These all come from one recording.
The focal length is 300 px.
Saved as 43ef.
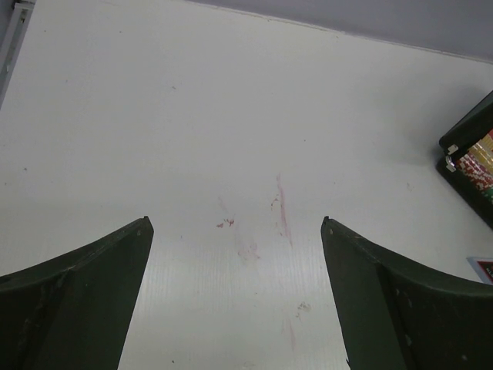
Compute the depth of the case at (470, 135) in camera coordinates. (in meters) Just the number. 0.480
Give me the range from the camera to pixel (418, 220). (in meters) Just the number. 0.496
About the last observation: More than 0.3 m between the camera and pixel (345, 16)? yep
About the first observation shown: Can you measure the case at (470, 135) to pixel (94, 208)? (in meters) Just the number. 0.573
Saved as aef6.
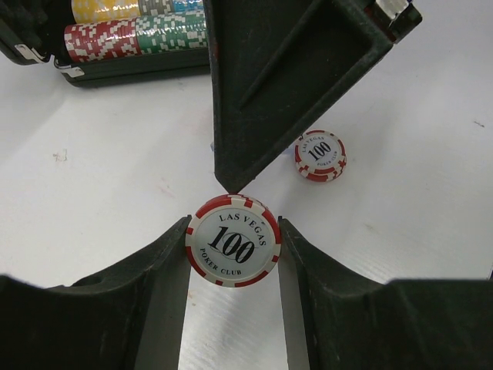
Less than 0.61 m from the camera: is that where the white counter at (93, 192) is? yep
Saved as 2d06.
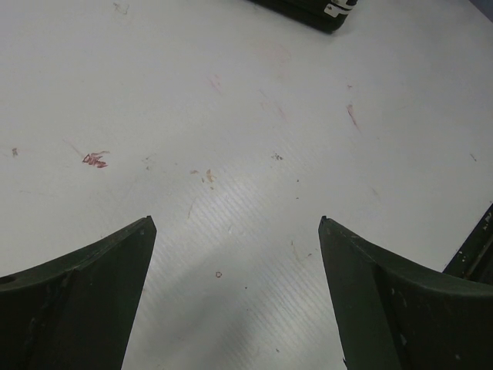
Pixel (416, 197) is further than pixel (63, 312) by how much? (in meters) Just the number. 0.198
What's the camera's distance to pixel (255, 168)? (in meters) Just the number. 0.243
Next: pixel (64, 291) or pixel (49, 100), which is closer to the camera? pixel (64, 291)
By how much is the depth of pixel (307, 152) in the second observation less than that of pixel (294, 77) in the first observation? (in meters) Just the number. 0.307
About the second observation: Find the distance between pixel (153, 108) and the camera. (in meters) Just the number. 0.293
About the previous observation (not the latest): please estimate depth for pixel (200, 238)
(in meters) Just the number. 0.124
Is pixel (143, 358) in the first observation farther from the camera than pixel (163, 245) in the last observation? yep
